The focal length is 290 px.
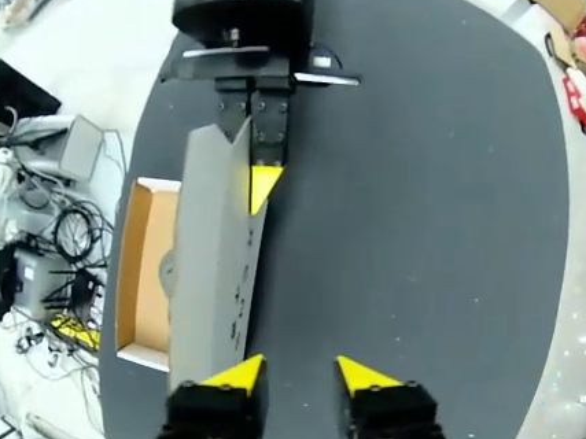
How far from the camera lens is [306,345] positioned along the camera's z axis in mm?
300

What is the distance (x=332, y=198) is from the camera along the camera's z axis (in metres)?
0.321

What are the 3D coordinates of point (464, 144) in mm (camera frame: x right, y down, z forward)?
(235, -109, 339)

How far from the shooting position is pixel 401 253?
317 millimetres

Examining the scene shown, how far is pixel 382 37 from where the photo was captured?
35.4 cm

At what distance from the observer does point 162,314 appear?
296 mm

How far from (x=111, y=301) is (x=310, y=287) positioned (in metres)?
0.249

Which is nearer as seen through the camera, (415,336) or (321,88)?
(415,336)

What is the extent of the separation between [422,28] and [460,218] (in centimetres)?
32.0

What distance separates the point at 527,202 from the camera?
335mm

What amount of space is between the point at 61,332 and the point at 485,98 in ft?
5.497

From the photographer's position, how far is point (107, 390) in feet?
0.920

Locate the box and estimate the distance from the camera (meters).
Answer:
[131, 269], 0.282 meters

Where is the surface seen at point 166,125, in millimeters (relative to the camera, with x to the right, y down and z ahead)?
(-158, -121, 325)

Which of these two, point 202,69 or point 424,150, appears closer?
point 202,69

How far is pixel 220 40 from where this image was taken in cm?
14.4

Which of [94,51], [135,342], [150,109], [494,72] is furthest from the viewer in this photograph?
[94,51]

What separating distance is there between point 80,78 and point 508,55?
6.029ft
